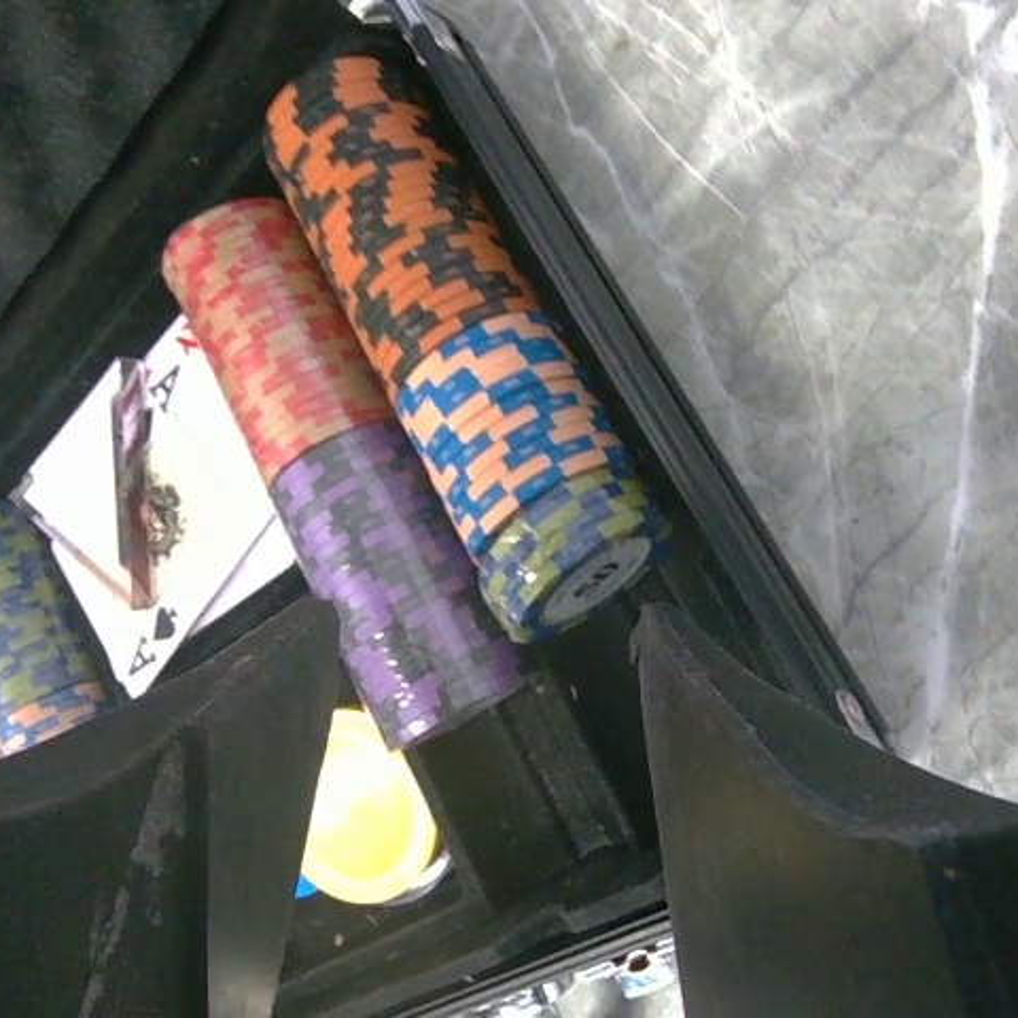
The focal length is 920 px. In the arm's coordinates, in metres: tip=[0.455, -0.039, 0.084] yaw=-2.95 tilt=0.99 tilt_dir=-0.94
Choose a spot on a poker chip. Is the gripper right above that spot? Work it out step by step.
Poker chip: pixel (11, 605)
Going straight down, the gripper lands at: (604, 595)
Gap right in the picture ≈ -0.198 m
Gap up in the picture ≈ -0.014 m
Picture right, in the arm's axes = (cos(yaw), sin(yaw)) = (cos(-2.95), sin(-2.95)) = (-0.982, -0.190)
Picture up, in the arm's axes = (-sin(yaw), cos(yaw)) = (0.190, -0.982)
Move = gap right · picture right + gap up · picture up = -0.198 · (-0.982, -0.190) + (-0.014) · (0.190, -0.982) = (0.192, 0.051) m
Target = tip + move = (0.455, -0.039) + (0.192, 0.051) = (0.647, 0.012) m
Distance to move = √(0.192² + 0.051²) = 0.199 m
Lined up (within 0.02 m)? 0.199 ≥ 0.02, so no
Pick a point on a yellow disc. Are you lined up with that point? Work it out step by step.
Yellow disc: pixel (374, 838)
Going straight down, the gripper lands at: (604, 595)
Gap right in the picture ≈ -0.071 m
Gap up in the picture ≈ -0.067 m
Picture right, in the arm's axes = (cos(yaw), sin(yaw)) = (cos(-2.95), sin(-2.95)) = (-0.982, -0.190)
Picture up, in the arm's axes = (-sin(yaw), cos(yaw)) = (0.190, -0.982)
Move = gap right · picture right + gap up · picture up = -0.071 · (-0.982, -0.190) + (-0.067) · (0.190, -0.982) = (0.057, 0.079) m
Target = tip + move = (0.455, -0.039) + (0.057, 0.079) = (0.512, 0.040) m
Distance to move = √(0.057² + 0.079²) = 0.097 m
Lined up (within 0.02 m)? 0.097 ≥ 0.02, so no
